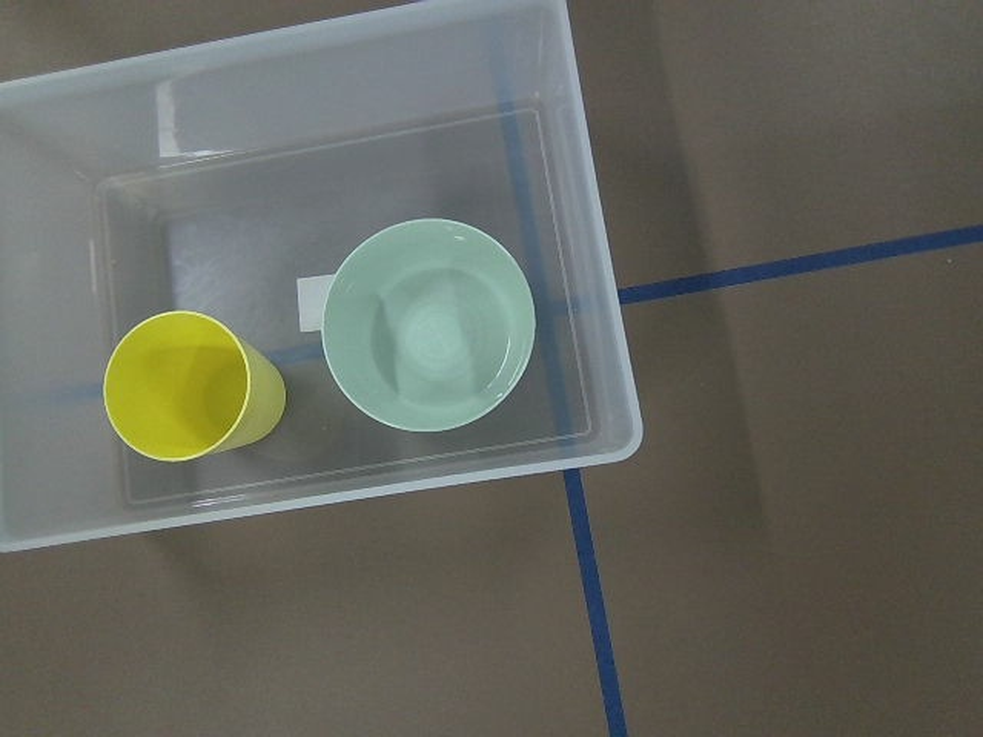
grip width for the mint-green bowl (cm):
12
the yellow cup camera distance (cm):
43
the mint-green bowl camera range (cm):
44
